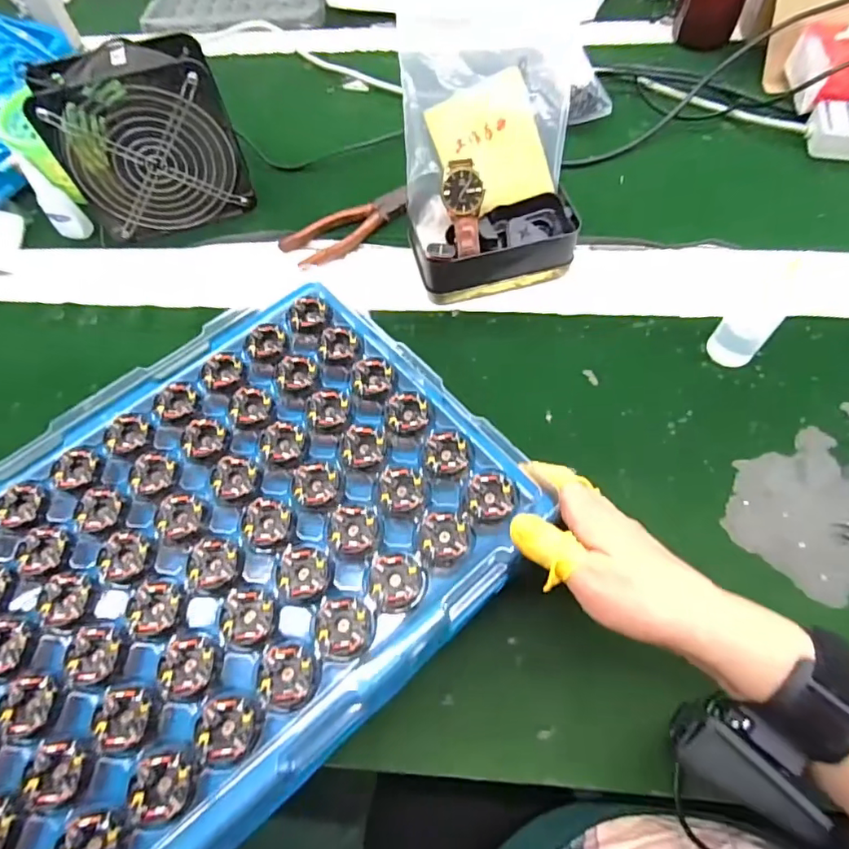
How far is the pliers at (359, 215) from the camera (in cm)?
53.0
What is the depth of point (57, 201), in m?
0.516
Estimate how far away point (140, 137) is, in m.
0.469
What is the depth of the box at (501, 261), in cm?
48.2
